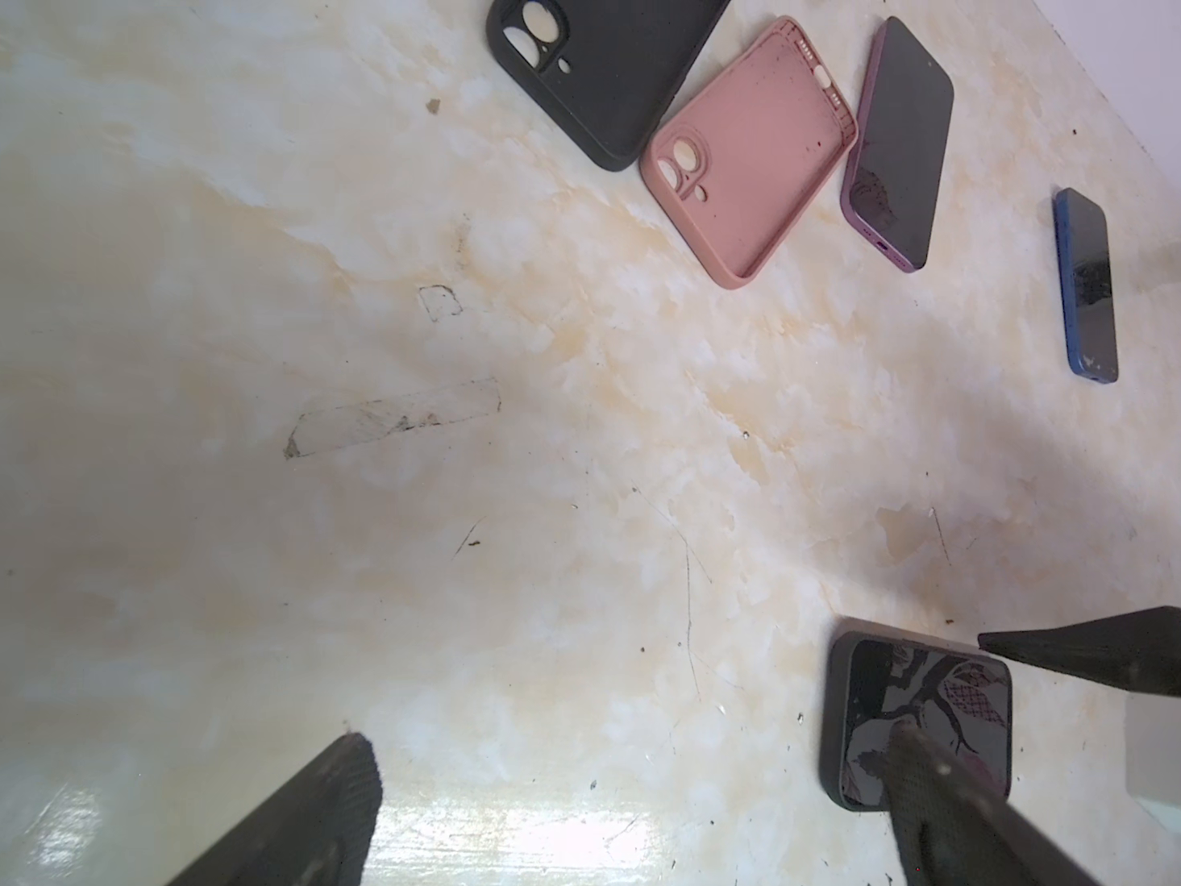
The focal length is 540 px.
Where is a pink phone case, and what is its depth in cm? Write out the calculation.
Pixel: (766, 126)
Edge pixels: (700, 92), (807, 206)
Apparent size = √((807 - 700)² + (206 - 92)²) = 156 px
Actual size ≈ 7.8 cm
Distance = focal length × actual size / apparent size = 540 × 7.8 / 156 = 27.0 cm
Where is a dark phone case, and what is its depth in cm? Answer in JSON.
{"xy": [631, 45], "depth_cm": 24.2}
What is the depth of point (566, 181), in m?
0.22
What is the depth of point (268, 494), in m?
0.16
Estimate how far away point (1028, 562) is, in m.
0.36
